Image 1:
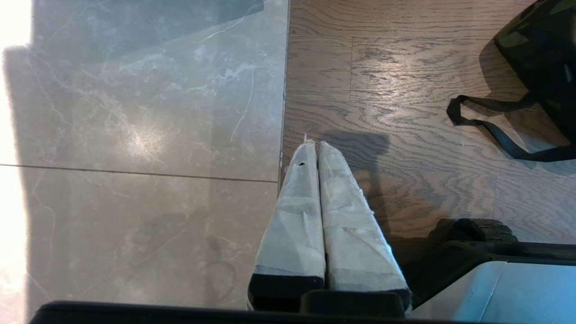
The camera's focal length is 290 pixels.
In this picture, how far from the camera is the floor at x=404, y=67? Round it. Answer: 22 inches.
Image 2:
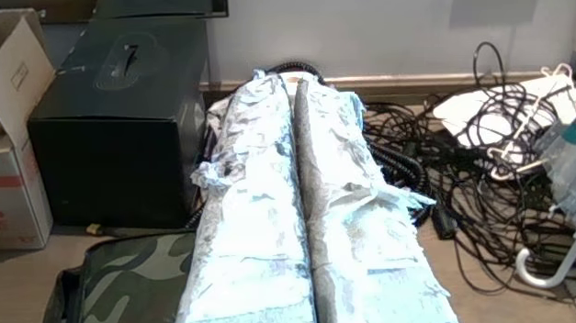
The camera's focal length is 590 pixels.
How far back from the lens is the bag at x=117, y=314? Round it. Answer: 28 inches.
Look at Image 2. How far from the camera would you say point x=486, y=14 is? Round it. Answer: 49 inches.
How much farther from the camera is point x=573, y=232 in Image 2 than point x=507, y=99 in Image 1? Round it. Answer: 19 inches.
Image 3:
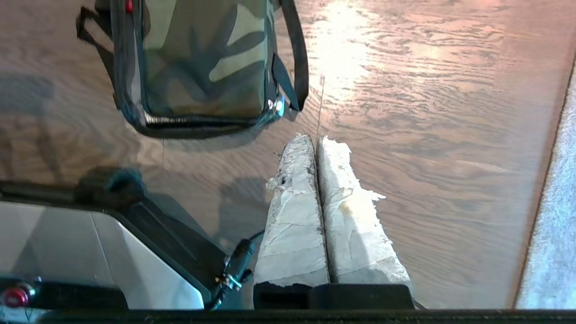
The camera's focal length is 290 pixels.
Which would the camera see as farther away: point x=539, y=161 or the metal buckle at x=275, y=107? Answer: Point x=539, y=161.
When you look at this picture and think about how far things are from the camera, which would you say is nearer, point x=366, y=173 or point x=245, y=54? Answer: Point x=245, y=54.
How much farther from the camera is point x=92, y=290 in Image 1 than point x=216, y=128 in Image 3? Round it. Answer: 8 inches.
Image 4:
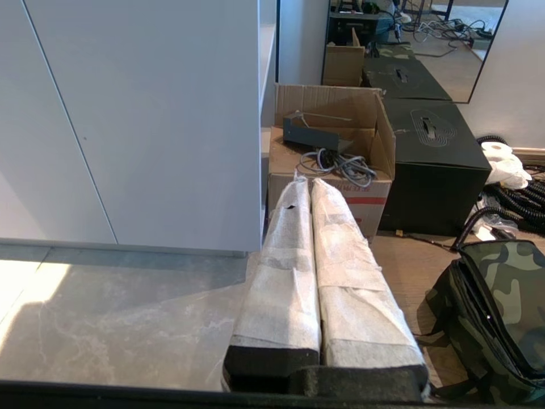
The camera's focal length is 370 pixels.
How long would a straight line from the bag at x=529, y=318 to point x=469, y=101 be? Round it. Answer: 30 inches.
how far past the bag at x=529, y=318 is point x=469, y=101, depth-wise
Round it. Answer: 20 inches.
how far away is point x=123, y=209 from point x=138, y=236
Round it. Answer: 3 inches.
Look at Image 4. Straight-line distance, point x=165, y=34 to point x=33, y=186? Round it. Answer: 16 inches.
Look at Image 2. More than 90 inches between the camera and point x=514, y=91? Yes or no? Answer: No.
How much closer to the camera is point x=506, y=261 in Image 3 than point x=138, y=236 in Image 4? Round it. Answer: 8 inches.
